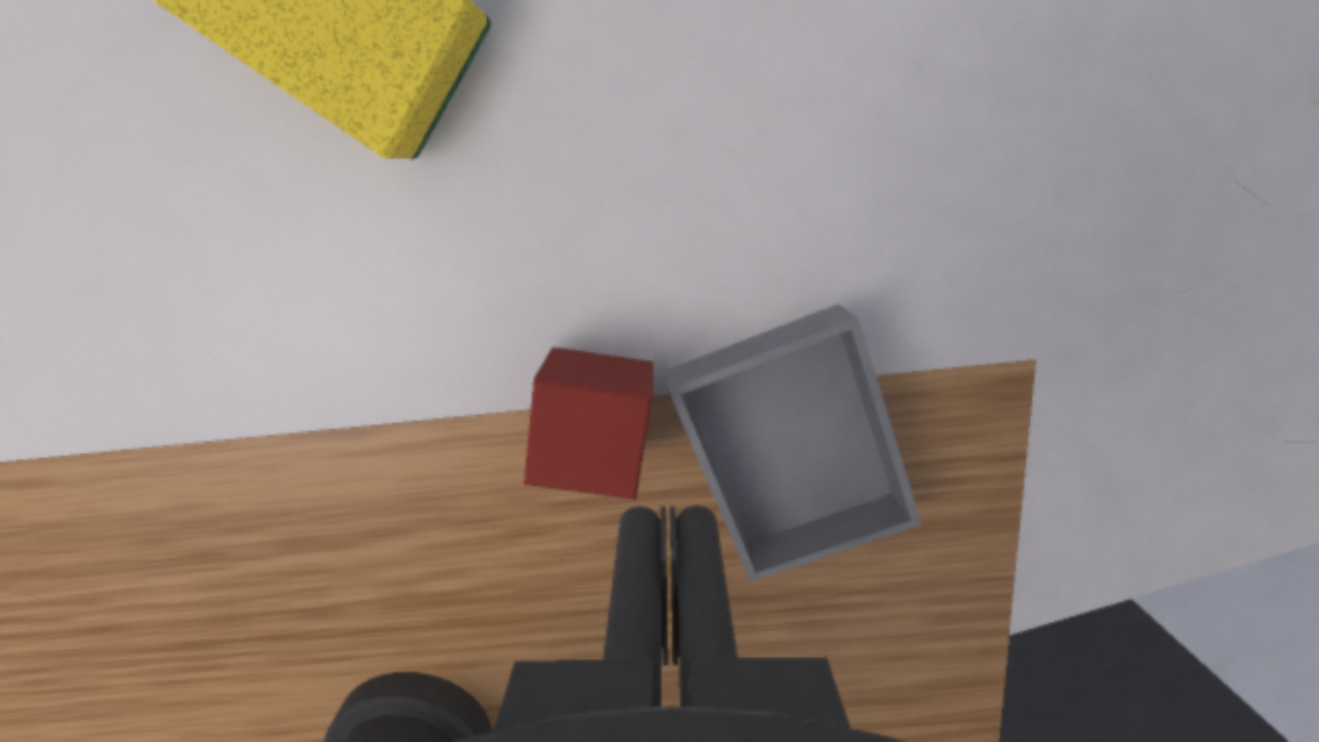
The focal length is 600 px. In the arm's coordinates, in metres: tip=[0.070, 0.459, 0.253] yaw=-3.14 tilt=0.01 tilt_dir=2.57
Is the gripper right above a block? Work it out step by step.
Block: pixel (588, 423)
Spot straight below the gripper: (662, 336)
Offset right in the image ≈ -0.030 m
Offset up in the image ≈ -0.022 m
Image right, in the arm's axes = (cos(yaw), sin(yaw)) = (cos(-3.14), sin(-3.14)) = (-1.000, -0.002)
Image up, in the arm's axes = (-sin(yaw), cos(yaw)) = (0.002, -1.000)
Move = offset right × image right + offset up × image up = -0.030 × (-1.000, -0.002) + (-0.022) × (0.002, -1.000) = (0.030, 0.022) m
Goal = tip + move = (0.070, 0.459) + (0.030, 0.022) = (0.100, 0.481) m
Distance to move = √(0.030² + 0.022²) = 0.037 m
Lined up (within 0.02 m)? 0.037 ≥ 0.02, so no
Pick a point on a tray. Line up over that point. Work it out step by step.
Tray: pixel (796, 442)
Spot straight below the gripper: (662, 336)
Offset right in the image ≈ 0.065 m
Offset up in the image ≈ -0.053 m
Image right, in the arm's axes = (cos(yaw), sin(yaw)) = (cos(-3.14), sin(-3.14)) = (-1.000, -0.002)
Image up, in the arm's axes = (-sin(yaw), cos(yaw)) = (0.002, -1.000)
Move = offset right × image right + offset up × image up = 0.065 × (-1.000, -0.002) + (-0.053) × (0.002, -1.000) = (-0.065, 0.053) m
Goal = tip + move = (0.070, 0.459) + (-0.065, 0.053) = (0.005, 0.512) m
Distance to move = √((-0.065)² + 0.053²) = 0.084 m
Lined up to begin with (within 0.02 m)? 0.084 ≥ 0.02, so no
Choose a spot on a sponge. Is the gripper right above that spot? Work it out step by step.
Sponge: pixel (353, 58)
Spot straight below the gripper: (662, 336)
Offset right in the image ≈ -0.108 m
Offset up in the image ≈ 0.112 m
Image right, in the arm's axes = (cos(yaw), sin(yaw)) = (cos(-3.14), sin(-3.14)) = (-1.000, -0.002)
Image up, in the arm's axes = (-sin(yaw), cos(yaw)) = (0.002, -1.000)
Move = offset right × image right + offset up × image up = -0.108 × (-1.000, -0.002) + 0.112 × (0.002, -1.000) = (0.108, -0.112) m
Goal = tip + move = (0.070, 0.459) + (0.108, -0.112) = (0.178, 0.347) m
Distance to move = √(0.108² + (-0.112)²) = 0.156 m
Lined up (within 0.02 m)? 0.156 ≥ 0.02, so no
